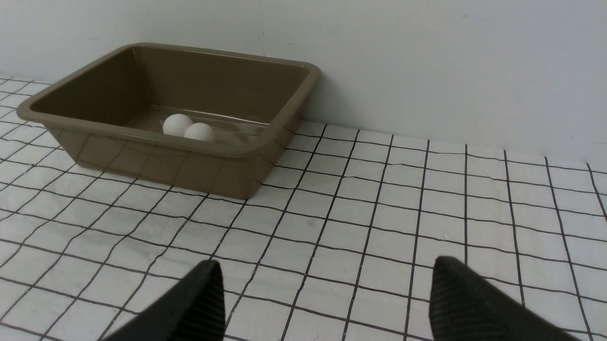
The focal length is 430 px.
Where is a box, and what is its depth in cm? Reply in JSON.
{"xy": [265, 142], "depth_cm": 44.3}
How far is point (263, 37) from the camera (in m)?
0.600
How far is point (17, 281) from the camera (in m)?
0.411
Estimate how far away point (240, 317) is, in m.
0.380
